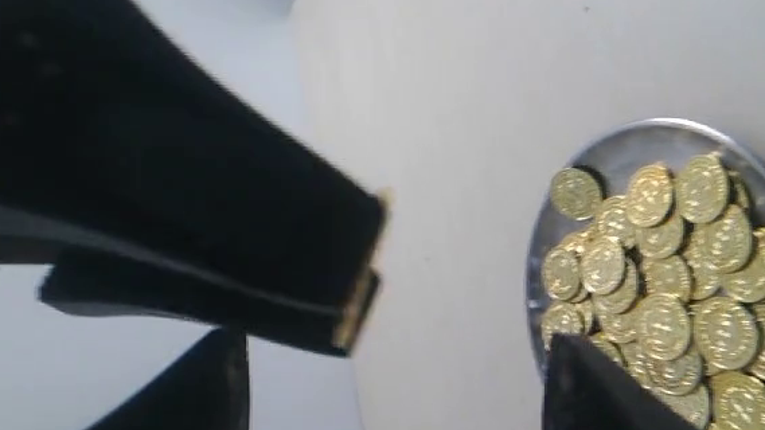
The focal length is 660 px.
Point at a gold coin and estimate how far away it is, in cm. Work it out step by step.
Location: (577, 192)
Endpoints: (553, 178), (597, 208)
Apparent size = sqrt((597 - 553)^2 + (208 - 178)^2) = 53 px
Real size: about 3.3 cm
Depth = focal length * real size / apparent size = 660 * 3.3 / 53 = 41.1 cm
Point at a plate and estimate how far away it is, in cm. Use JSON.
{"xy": [670, 141], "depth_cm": 35.4}
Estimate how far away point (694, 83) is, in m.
0.351
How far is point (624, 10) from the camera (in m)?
0.399
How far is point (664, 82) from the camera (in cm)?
36.9
